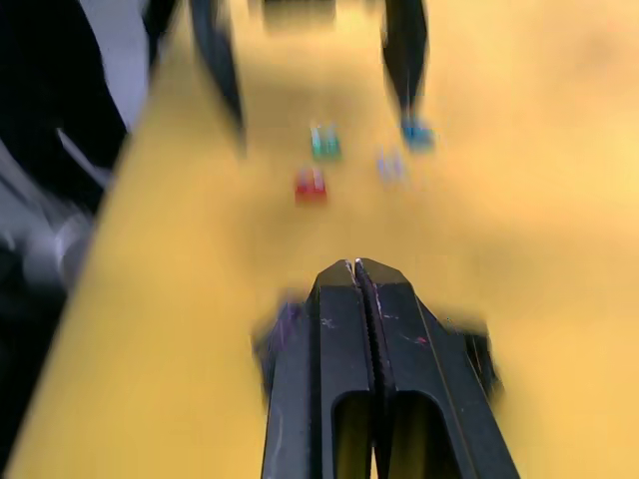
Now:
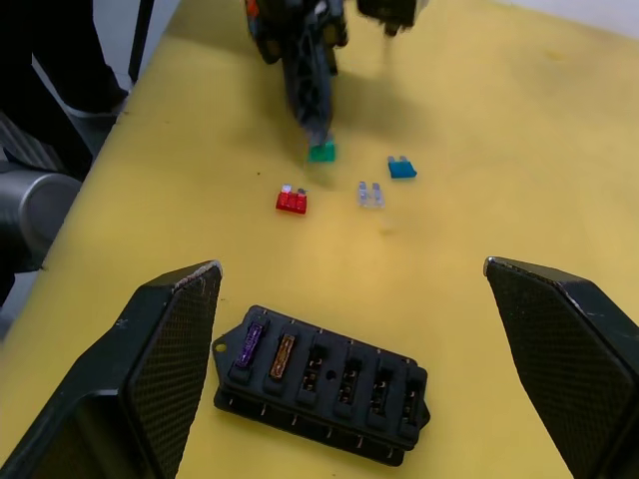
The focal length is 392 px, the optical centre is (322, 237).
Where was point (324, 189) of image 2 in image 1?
[342, 174]
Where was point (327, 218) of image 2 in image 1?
[350, 201]
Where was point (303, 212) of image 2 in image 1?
[323, 199]
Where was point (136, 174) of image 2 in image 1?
[153, 192]
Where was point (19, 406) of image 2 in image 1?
[64, 430]
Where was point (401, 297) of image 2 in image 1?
[442, 268]
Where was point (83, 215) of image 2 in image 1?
[107, 238]
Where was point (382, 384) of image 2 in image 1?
hidden
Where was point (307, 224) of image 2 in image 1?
[329, 211]
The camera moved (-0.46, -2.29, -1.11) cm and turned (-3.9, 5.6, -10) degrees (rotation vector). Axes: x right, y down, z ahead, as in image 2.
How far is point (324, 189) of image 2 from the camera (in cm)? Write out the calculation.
Same point in image 1: (342, 174)
Lens distortion: small
With the camera's turn undone = (342, 174) rotated by (3.9, -5.6, 10) degrees = (317, 148)
Shift in y = 148 − 189 = -41 px
Pixels from centre = 148 − 237 = -89 px
Depth = (focal length × move down − pixels from centre × move ahead) ÷ shift = (392 × (-2.29) − (-89) × (-1.11)) ÷ (-41) = (-897.68 − 98.79) ÷ (-41) = -996.47 ÷ (-41) = 24.3 cm
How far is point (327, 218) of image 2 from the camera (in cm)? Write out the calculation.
Same point in image 1: (350, 201)
Lens distortion: small
With the camera's turn undone = (350, 201) rotated by (3.9, -5.6, 10) degrees = (320, 176)
Shift in y = 176 − 218 = -42 px
Pixels from centre = 176 − 237 = -61 px
Depth = (focal length × move down − pixels from centre × move ahead) ÷ shift = (392 × (-2.29) − (-61) × (-1.11)) ÷ (-42) = (-897.68 − 67.71) ÷ (-42) = -965.39 ÷ (-42) = 23.0 cm
